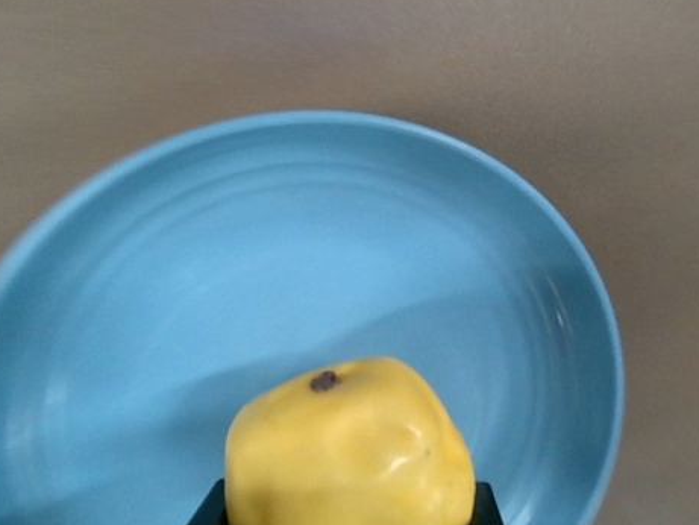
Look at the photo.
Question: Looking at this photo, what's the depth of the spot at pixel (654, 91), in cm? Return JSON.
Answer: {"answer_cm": 19.1}

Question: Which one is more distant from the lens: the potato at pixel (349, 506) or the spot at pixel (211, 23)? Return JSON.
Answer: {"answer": "spot at pixel (211, 23)"}

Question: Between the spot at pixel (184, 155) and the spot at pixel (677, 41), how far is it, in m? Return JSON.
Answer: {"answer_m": 0.160}

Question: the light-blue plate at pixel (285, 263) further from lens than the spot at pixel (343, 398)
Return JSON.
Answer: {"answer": true}

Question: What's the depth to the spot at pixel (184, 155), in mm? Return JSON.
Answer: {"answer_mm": 157}

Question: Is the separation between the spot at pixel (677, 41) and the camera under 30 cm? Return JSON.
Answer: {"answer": true}

